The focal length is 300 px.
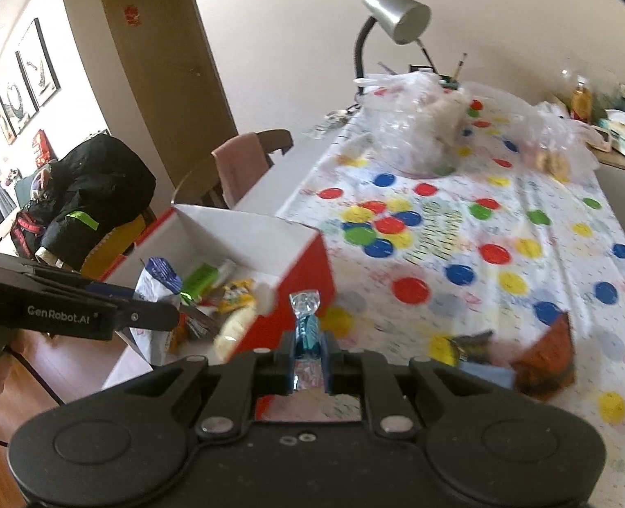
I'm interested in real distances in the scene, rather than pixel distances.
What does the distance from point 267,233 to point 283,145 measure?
587 millimetres

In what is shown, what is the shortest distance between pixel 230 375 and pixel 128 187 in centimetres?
182.1

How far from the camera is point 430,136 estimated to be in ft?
1.550

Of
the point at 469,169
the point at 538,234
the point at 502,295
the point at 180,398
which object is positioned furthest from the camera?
the point at 469,169

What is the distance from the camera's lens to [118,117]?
4.890 feet

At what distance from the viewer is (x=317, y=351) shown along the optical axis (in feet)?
0.392

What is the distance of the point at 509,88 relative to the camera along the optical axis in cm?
69.3

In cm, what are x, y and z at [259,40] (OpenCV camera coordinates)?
(-18.5, -76.6, 88.7)

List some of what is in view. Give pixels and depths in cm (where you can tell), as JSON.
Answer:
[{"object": "pale blue packet", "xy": [485, 374]}, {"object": "orange bag", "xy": [550, 356], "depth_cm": 20.4}, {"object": "blue foil candy", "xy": [307, 335], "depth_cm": 12.3}]

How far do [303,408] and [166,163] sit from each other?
212.5 cm

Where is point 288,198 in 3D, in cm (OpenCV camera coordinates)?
(-4.6, -10.6, 57.4)

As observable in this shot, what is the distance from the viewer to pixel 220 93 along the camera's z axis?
90.82 inches

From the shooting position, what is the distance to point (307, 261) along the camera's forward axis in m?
0.303

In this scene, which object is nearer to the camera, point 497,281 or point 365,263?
point 497,281

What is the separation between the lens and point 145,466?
0.124ft

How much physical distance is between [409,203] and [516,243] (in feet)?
0.617

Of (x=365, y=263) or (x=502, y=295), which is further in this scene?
(x=365, y=263)

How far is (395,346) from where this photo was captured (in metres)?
0.310
